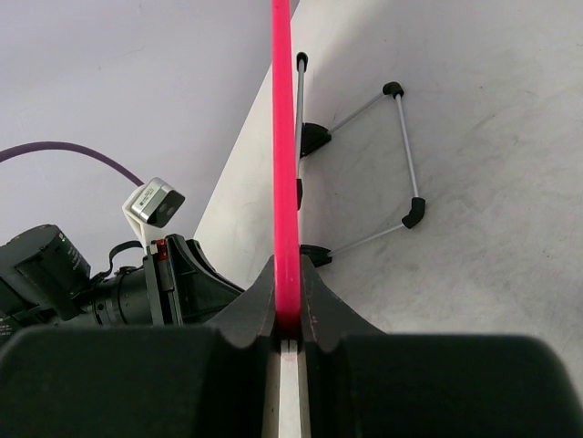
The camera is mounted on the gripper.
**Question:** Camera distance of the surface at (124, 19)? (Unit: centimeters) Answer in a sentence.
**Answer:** The surface at (124, 19) lies at roughly 55.3 cm from the camera.

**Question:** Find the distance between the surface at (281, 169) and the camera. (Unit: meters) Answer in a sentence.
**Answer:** In camera coordinates, the surface at (281, 169) has a depth of 0.103 m.

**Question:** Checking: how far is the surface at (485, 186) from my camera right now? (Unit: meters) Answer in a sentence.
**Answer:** The distance from the camera to the surface at (485, 186) is 0.250 m.

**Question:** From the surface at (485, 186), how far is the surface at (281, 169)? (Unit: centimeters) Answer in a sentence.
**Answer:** The vector from the surface at (485, 186) to the surface at (281, 169) has a length of 20.3 cm.

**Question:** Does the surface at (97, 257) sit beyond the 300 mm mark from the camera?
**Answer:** Yes.

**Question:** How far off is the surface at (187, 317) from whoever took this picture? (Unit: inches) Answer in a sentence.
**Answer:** Looking through the camera, the surface at (187, 317) is about 12.4 in away.

